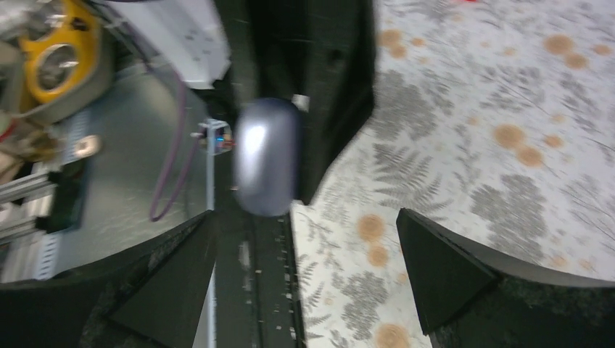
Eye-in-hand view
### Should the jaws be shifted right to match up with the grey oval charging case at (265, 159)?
no

